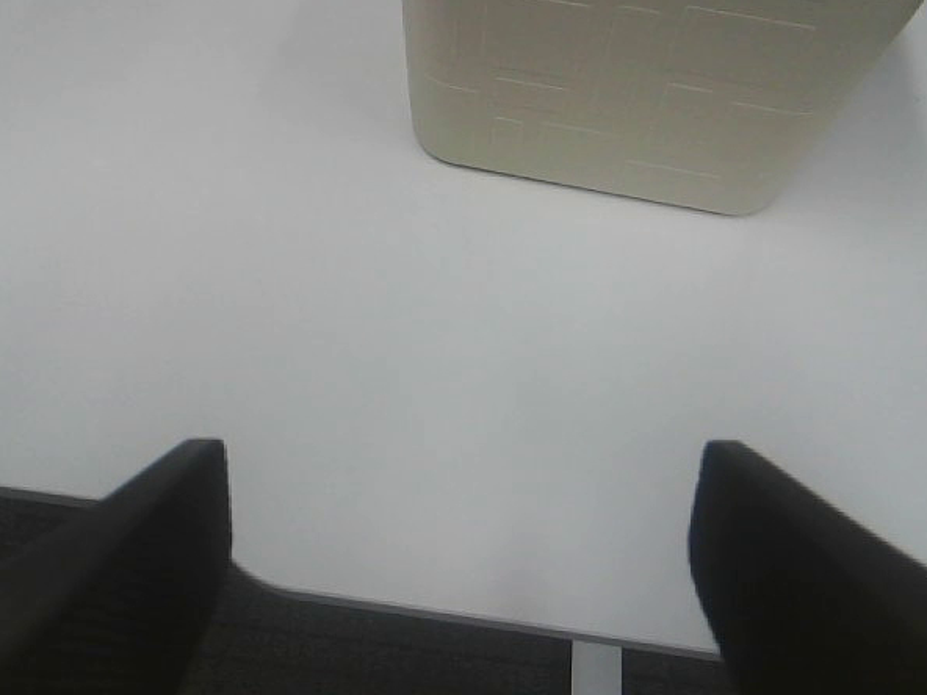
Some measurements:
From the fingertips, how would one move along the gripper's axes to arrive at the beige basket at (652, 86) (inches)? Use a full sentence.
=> 4.0 inches to the right, 1.1 inches up and 11.9 inches forward to get there.
